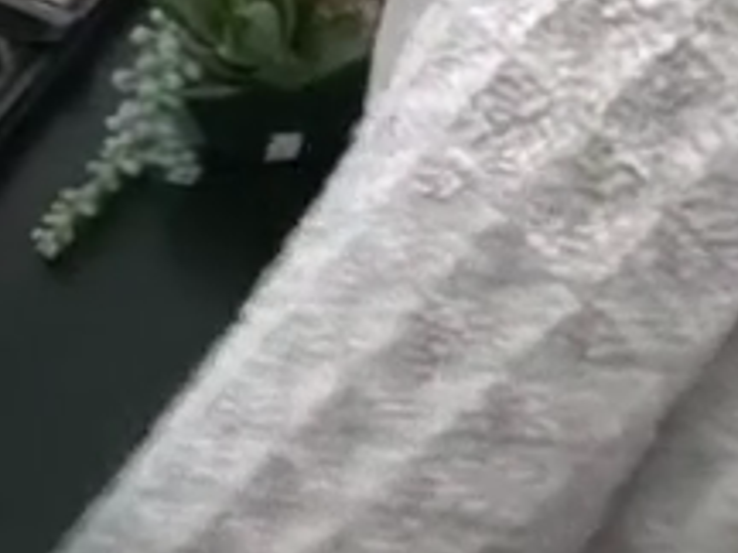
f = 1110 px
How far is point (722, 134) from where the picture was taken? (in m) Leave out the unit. 0.073
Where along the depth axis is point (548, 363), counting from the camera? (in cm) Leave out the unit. 7.6
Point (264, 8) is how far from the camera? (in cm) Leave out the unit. 44.8
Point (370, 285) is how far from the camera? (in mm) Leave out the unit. 75
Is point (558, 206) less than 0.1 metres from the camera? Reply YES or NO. YES
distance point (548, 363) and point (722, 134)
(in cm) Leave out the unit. 1.8
